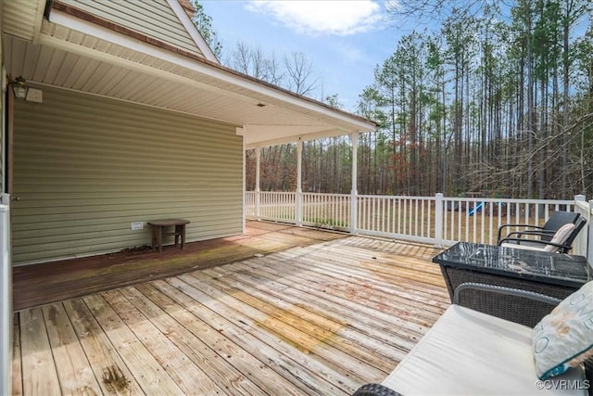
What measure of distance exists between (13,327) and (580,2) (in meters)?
10.9

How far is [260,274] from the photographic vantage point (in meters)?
3.73

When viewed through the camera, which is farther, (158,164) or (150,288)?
(158,164)

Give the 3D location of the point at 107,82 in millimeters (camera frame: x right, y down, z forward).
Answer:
(-2678, -1637, 3908)

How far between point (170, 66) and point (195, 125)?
8.67ft

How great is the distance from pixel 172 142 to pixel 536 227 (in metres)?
5.90

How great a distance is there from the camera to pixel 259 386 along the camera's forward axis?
1640 mm

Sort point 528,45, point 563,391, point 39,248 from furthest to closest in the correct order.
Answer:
point 528,45, point 39,248, point 563,391

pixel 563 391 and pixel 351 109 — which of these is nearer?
pixel 563 391

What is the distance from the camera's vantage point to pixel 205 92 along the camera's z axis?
4.22m

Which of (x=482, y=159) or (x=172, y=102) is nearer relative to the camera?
(x=172, y=102)

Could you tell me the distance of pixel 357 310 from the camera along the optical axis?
2.64 meters

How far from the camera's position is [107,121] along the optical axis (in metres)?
4.64

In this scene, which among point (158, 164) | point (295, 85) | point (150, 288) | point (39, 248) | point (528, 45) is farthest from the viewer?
point (295, 85)

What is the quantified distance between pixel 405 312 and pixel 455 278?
71cm

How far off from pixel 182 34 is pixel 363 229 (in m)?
5.67

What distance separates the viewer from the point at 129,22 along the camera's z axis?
4.81 metres

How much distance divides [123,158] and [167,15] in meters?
2.97

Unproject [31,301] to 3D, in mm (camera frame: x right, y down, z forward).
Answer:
(-2648, 1039, 2768)

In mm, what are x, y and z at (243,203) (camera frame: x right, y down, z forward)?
(-1277, 133, 6625)

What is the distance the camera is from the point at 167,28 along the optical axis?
5.40 metres

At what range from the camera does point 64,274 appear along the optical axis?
359cm

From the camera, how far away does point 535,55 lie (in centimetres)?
1013
